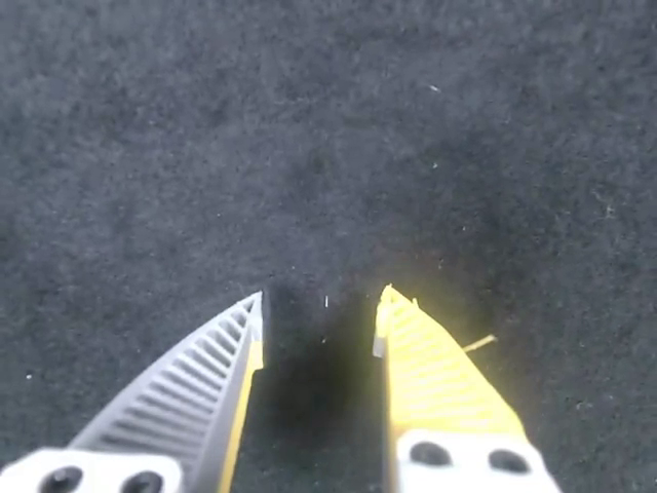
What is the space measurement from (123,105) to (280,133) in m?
0.038

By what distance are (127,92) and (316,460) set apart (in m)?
0.119

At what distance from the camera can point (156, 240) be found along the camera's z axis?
0.124 meters

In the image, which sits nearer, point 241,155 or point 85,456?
point 85,456

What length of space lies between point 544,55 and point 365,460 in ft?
0.419

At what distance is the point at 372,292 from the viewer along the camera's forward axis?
0.437ft

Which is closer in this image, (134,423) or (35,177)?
(134,423)

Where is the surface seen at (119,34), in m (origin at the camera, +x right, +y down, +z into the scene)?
(-0.046, -0.048, 0.110)

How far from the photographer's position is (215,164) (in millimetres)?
120

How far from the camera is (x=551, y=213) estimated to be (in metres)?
0.132

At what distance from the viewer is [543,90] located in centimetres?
12.3

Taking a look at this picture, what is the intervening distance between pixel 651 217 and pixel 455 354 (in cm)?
8.2

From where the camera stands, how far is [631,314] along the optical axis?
14.4 cm

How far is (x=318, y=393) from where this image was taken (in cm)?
14.0

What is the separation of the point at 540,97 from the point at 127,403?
0.121 meters

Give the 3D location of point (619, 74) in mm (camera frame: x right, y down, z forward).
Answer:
(80, -44, 124)

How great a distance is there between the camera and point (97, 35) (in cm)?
10.9

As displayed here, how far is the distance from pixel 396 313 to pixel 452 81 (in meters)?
0.061

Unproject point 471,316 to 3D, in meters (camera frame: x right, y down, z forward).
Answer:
(0.046, 0.023, 0.139)

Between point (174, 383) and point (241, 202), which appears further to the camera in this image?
point (241, 202)

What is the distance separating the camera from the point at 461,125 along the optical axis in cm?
12.3

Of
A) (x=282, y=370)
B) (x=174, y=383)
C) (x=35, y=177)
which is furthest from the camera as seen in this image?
(x=282, y=370)

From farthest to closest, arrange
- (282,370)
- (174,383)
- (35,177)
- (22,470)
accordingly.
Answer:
1. (282,370)
2. (35,177)
3. (174,383)
4. (22,470)
